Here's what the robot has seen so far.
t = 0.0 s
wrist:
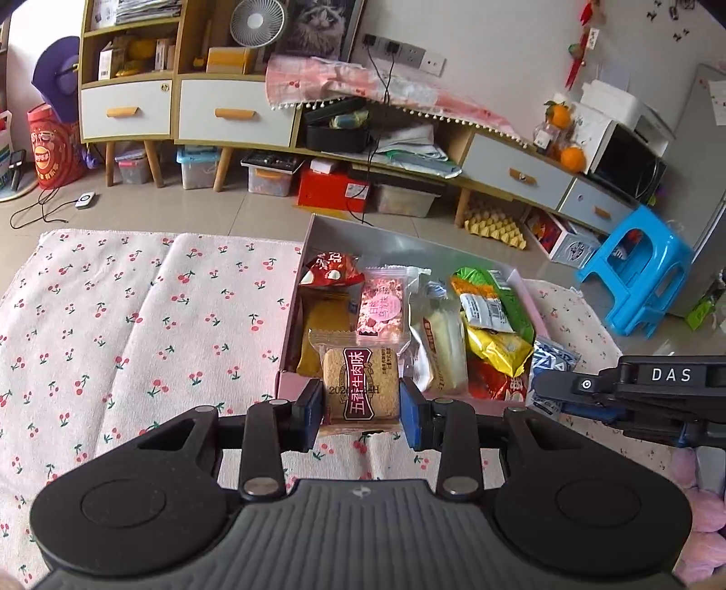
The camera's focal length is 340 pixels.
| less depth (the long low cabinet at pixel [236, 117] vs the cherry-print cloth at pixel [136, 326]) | The cherry-print cloth |
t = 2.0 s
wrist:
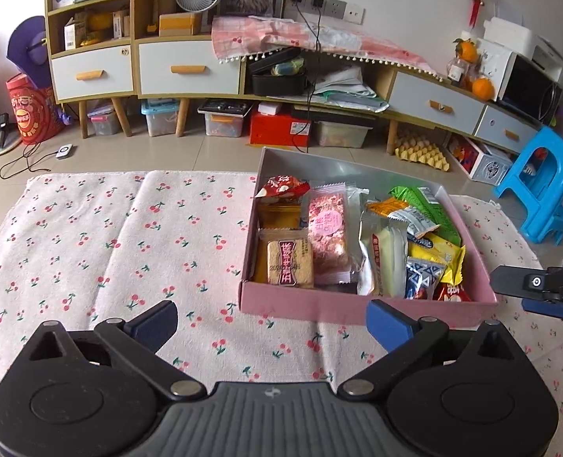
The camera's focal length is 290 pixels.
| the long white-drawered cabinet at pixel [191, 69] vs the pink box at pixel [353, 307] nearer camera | The pink box |
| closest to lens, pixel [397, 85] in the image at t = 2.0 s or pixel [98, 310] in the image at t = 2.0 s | Pixel [98, 310] in the image at t = 2.0 s |
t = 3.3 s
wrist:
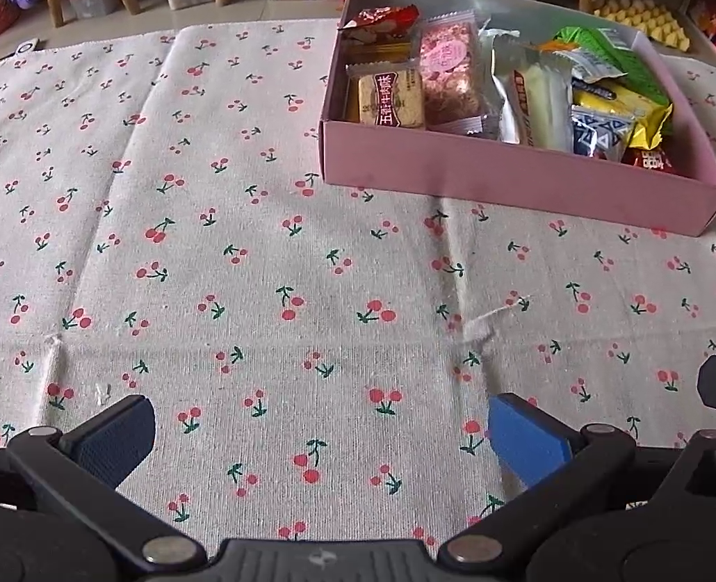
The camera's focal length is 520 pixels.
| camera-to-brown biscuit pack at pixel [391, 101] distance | 26.1 cm |
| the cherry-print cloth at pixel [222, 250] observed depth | 26.3 cm |
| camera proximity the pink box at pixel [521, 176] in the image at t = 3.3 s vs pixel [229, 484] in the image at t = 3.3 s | Pixel [229, 484] in the image at t = 3.3 s |
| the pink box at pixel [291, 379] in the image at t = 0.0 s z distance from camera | 20.4 cm |
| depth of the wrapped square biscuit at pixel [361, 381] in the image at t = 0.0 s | 14.7 cm |
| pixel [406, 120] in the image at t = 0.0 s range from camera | 99.2 cm |
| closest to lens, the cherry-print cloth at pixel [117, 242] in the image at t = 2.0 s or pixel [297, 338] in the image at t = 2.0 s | Pixel [297, 338] in the image at t = 2.0 s |
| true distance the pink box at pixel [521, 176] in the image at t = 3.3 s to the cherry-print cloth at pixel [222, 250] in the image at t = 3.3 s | 16.5 cm |
